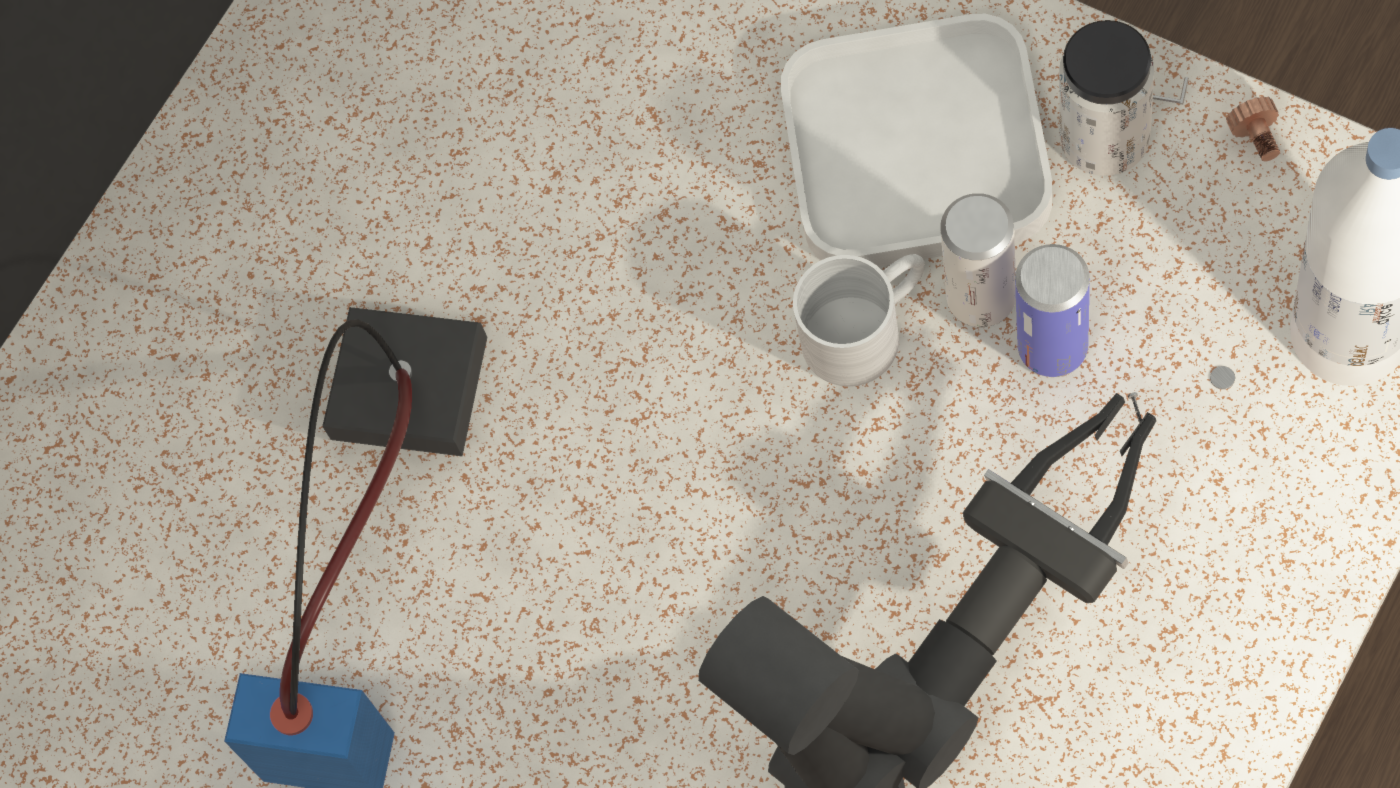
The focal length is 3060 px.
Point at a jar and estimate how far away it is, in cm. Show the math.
Position in the image: (1105, 98)
Opposite edges: (1059, 98), (1152, 98)
Size in pixels = 1152 − 1059 = 93 px
True size ≈ 6.8 cm
Distance = focal length × true size ÷ size in pixels = 3060 × 6.8 ÷ 93 = 223.7 cm
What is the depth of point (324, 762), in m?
2.156
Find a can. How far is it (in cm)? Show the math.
Position in the image: (979, 259)
Opposite edges: (943, 262), (1014, 257)
Size in pixels = √((1014 − 943)² + (262 − 257)²) = 71 px
True size ≈ 5.1 cm
Distance = focal length × true size ÷ size in pixels = 3060 × 5.1 ÷ 71 = 219.8 cm
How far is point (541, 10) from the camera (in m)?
2.467
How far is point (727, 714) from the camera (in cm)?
223.5
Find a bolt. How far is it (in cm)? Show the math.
Position in the image: (1256, 125)
Opposite edges: (1245, 102), (1272, 158)
Size in pixels = √((1272 − 1245)² + (158 − 102)²) = 62 px
True size ≈ 4.7 cm
Distance = focal length × true size ÷ size in pixels = 3060 × 4.7 ÷ 62 = 232.0 cm
